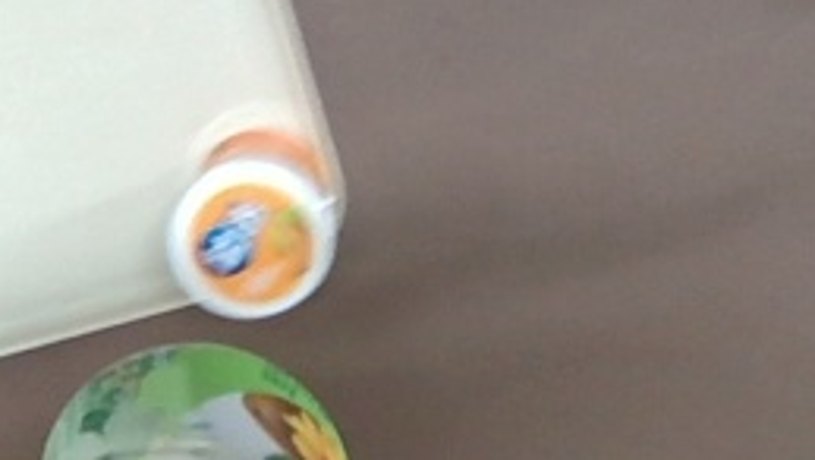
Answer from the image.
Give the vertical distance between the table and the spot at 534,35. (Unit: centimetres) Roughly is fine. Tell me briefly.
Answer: The spot at 534,35 is 0 cm above the table.
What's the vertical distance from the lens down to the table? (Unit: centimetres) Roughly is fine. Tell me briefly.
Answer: The camera is 48 cm above the table.
